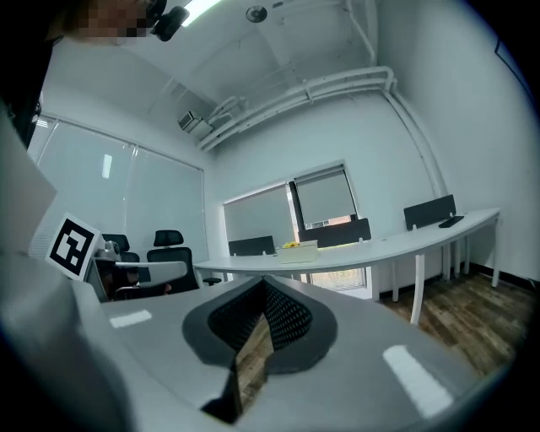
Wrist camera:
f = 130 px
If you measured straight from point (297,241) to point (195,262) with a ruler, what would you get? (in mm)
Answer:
1519 mm
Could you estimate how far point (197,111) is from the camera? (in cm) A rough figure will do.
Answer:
203 cm
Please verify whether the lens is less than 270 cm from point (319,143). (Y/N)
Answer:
Y
